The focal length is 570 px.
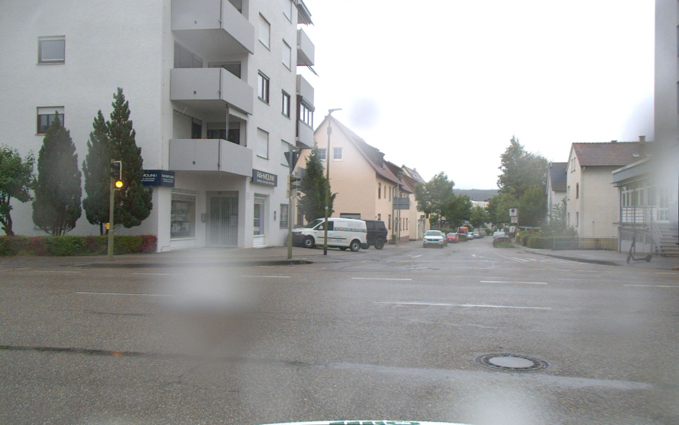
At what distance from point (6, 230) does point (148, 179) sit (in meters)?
6.71

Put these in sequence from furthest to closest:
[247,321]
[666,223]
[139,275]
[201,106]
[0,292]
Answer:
[666,223], [201,106], [139,275], [0,292], [247,321]

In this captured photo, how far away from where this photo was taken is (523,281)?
41.4 ft

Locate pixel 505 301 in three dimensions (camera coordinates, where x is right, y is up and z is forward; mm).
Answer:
(2754, -1506, 9786)

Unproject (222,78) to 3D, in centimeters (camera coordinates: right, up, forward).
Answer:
(-492, 498, 2293)

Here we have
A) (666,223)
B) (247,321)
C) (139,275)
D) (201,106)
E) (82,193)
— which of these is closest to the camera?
(247,321)

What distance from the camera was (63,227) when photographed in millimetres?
20132

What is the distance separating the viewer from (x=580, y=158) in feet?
186

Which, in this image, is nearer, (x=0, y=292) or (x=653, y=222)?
(x=0, y=292)

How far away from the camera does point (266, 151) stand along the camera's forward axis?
29.7 metres

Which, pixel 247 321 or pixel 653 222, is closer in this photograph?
pixel 247 321

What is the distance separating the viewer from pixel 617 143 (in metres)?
58.9

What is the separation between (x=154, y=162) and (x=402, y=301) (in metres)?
15.7

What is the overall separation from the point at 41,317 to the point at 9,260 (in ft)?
37.3

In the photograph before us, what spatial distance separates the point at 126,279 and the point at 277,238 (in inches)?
714

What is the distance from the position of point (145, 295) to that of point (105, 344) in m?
3.93

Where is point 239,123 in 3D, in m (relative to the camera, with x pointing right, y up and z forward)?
(-4.94, 3.83, 26.74)

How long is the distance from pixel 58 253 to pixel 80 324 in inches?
503

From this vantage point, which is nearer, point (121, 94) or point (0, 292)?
point (0, 292)

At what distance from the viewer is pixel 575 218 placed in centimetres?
5916

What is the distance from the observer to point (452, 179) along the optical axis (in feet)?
204

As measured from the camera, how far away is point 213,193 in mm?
27063

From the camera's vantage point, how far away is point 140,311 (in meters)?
9.22
